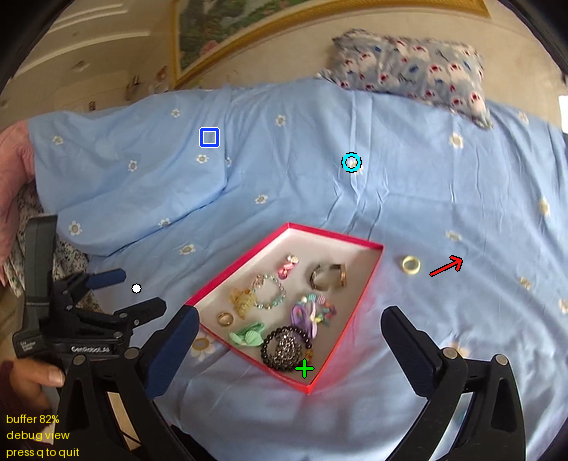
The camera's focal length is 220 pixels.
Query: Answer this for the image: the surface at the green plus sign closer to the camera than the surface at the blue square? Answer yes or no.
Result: Yes
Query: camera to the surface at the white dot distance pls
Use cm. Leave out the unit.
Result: 39.4
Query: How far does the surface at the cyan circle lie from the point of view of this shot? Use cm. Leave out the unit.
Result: 57.0
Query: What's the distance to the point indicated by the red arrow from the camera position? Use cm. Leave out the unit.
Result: 31.6
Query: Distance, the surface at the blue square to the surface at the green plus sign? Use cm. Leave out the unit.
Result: 92.8
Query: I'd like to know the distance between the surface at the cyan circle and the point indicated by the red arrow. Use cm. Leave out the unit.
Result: 39.1
